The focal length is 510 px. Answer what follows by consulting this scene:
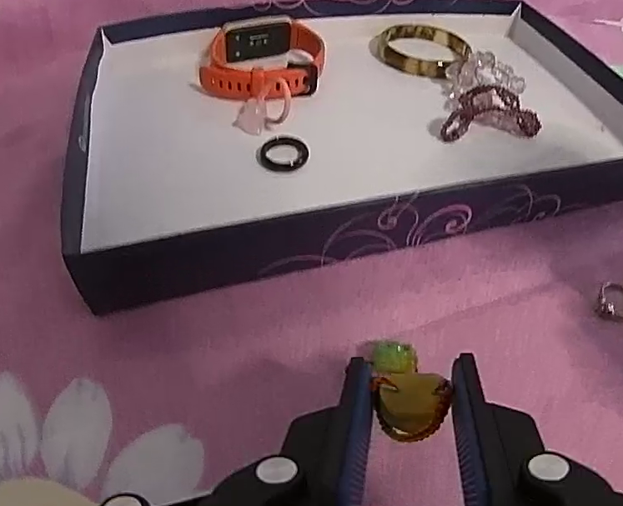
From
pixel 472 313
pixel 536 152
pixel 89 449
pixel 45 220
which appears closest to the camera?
pixel 89 449

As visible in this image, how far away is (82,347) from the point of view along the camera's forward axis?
0.168 metres

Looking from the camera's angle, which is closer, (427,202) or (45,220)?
(427,202)

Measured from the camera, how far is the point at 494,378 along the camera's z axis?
0.162m

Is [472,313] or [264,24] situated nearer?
[472,313]

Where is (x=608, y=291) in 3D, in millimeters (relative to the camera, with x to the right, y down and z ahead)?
(122, 17, 187)

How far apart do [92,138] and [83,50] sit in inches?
5.06

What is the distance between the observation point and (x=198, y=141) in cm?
24.1

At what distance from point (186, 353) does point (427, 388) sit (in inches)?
3.38

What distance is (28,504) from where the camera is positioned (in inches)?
5.05

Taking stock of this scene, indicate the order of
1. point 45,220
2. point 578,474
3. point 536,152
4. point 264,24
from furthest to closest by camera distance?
point 264,24, point 536,152, point 45,220, point 578,474

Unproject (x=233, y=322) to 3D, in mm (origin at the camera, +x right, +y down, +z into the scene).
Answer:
(-28, 24, 177)

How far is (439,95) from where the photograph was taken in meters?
0.278

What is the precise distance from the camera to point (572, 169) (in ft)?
0.631

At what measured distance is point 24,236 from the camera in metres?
0.201

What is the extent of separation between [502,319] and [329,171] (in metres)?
0.101

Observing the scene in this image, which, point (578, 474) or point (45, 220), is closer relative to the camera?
point (578, 474)

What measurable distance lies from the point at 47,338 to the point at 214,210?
0.086 meters

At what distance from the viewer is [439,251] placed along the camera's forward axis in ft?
0.658

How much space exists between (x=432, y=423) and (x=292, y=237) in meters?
0.084

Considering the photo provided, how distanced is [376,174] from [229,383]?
0.385 ft

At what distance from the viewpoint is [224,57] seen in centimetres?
28.5

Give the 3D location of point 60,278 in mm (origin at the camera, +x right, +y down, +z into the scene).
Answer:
(-101, 10, 187)
